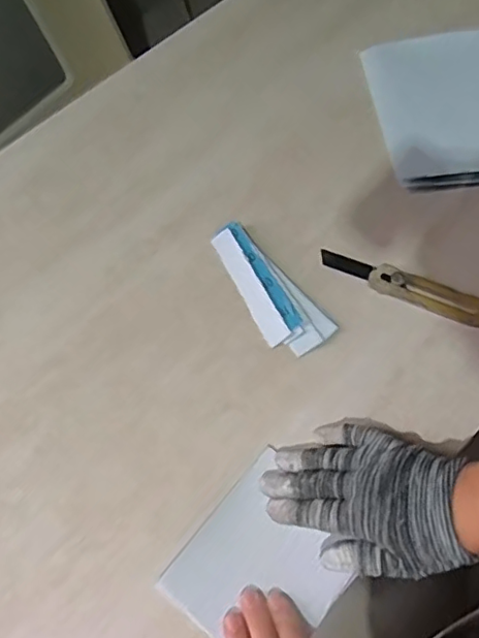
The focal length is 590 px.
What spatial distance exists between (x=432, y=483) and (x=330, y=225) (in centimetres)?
27.7

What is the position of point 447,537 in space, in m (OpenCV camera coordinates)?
(0.146, 0.153, 0.417)

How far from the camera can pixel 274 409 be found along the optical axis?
52.9 cm

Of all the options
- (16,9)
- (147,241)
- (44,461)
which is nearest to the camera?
(44,461)

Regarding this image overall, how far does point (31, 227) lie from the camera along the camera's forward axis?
2.049 feet

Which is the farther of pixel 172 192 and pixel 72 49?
pixel 72 49

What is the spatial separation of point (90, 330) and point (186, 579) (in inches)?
9.52

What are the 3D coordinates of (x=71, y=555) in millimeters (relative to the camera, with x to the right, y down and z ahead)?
(-134, 190, 495)

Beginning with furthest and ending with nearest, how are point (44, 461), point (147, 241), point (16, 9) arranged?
point (16, 9) → point (147, 241) → point (44, 461)

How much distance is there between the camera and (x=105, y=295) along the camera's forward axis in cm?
59.5

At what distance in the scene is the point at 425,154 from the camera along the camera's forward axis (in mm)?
629

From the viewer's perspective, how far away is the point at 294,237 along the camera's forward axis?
60.2cm

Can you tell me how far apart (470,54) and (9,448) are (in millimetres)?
622

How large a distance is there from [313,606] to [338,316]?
246 millimetres

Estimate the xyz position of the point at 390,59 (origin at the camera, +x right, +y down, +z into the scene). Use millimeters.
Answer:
(176, -303, 673)

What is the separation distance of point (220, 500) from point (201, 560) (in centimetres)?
4.8

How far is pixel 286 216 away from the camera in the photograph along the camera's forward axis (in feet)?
2.010

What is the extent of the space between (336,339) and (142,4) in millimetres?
1655

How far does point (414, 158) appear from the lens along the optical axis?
0.626 meters

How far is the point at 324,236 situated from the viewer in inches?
23.52

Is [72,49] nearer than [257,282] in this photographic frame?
No

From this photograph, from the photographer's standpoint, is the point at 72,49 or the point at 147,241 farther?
the point at 72,49

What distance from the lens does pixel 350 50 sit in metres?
0.691
